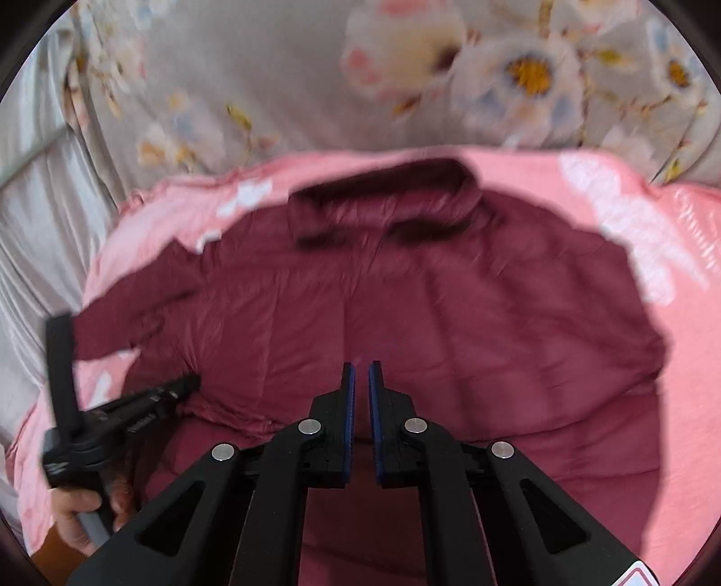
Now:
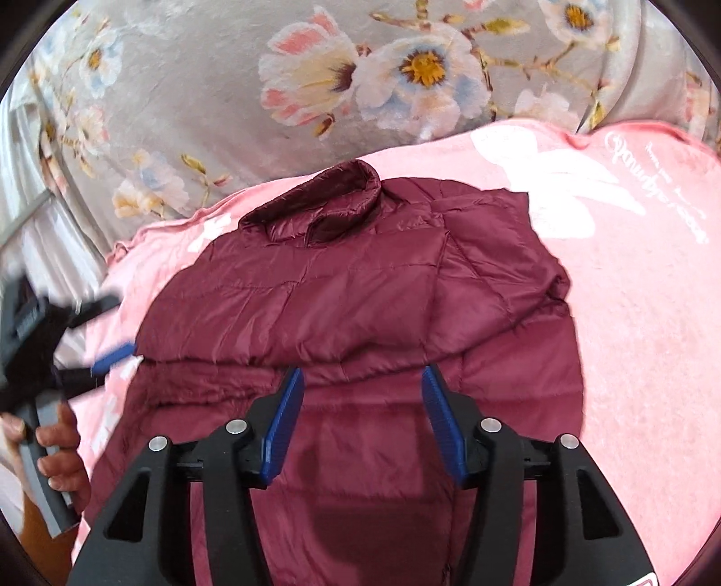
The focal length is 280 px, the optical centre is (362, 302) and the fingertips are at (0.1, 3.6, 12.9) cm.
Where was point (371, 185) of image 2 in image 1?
[472, 191]
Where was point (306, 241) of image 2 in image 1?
[381, 237]
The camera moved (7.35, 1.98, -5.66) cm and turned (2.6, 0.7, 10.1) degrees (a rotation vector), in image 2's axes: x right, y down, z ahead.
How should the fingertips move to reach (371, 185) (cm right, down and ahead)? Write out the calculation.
Match in image 1: (472, 191)
Lens distortion: too large to triangulate
Estimated depth ~ 31.1 cm
Right of the camera ~ 1.1 cm
Down from the camera ~ -13.8 cm
From the fingertips = (right, down, depth) - fingertips = (1.1, -13.8, 31.1) - (0.1, 3.6, 12.9) = (1.0, -17.4, 18.2) cm
Between the fingers? no
